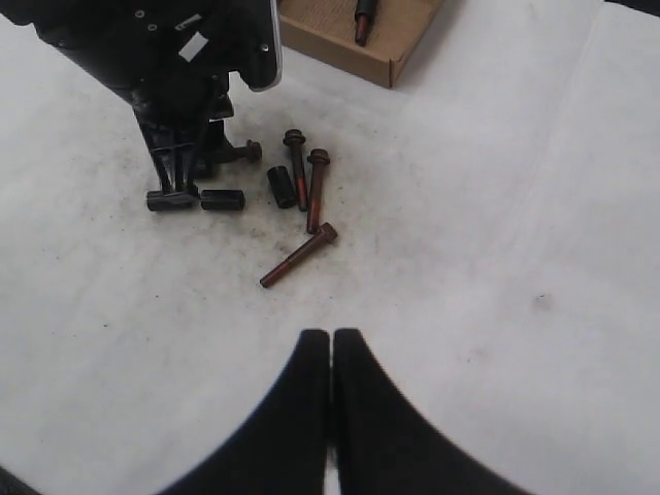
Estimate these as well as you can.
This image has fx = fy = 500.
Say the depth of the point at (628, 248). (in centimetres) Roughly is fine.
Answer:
It's about 40 cm away.
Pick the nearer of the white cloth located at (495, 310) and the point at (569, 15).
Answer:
The white cloth located at (495, 310) is closer to the camera.
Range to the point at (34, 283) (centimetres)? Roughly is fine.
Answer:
It's about 43 cm away.
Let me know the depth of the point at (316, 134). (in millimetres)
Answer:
I'd say 459 mm.
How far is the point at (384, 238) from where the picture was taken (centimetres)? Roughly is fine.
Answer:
42 cm or so.
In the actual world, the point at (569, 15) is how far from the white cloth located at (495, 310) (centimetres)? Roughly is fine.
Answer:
It comes to 29 cm.
